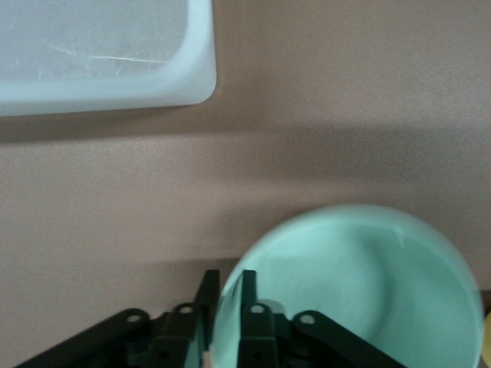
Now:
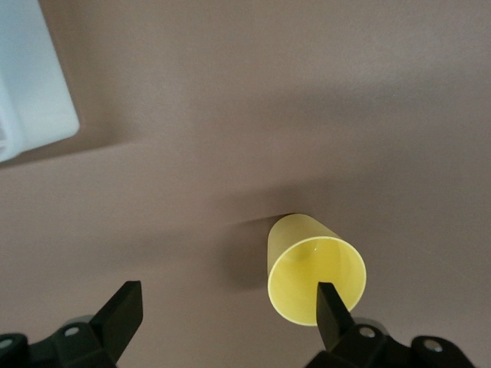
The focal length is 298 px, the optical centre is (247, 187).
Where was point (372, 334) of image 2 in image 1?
on the gripper
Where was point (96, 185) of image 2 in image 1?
[217, 192]
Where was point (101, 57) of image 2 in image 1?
out of view
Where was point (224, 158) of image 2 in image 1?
[441, 180]
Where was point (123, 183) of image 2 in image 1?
[263, 196]
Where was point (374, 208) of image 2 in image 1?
out of view
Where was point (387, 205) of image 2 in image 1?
out of view
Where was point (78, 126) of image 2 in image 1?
[214, 87]
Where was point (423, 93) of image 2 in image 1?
out of view
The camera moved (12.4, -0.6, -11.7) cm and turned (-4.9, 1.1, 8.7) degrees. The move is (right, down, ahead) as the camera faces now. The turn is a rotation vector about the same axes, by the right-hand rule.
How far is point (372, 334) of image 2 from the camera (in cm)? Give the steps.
Match in image 1: it moves with the camera, so can't triangulate
Depth by eye ≈ 10.2 cm
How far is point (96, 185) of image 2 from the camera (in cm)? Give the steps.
Match in image 1: (217, 192)
Lens distortion: small
With the camera's turn undone = (217, 192) rotated by (4.9, -1.1, -8.7) degrees = (210, 172)
Shift in x = 210 − 96 = 114 px
Pixels from centre = 210 − 247 = -37 px
Depth = (focal length × move right − pixels from centre × move ahead) ÷ shift = (298 × 12.4 − (-37) × (-11.7)) ÷ 114 = (3695.2 − 432.9) ÷ 114 = 3262.3 ÷ 114 = 28.6 cm
